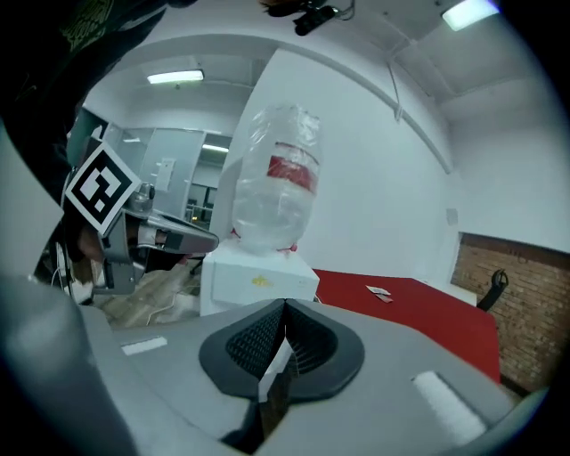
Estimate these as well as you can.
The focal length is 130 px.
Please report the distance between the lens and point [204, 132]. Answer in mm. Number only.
1982

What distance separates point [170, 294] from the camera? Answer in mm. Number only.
979

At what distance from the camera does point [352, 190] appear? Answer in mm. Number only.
660

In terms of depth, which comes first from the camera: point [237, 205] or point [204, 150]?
point [237, 205]

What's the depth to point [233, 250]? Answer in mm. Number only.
360

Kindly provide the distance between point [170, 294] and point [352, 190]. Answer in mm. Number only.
1706

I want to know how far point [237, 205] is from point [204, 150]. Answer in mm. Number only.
2877

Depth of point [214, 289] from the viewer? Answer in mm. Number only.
277

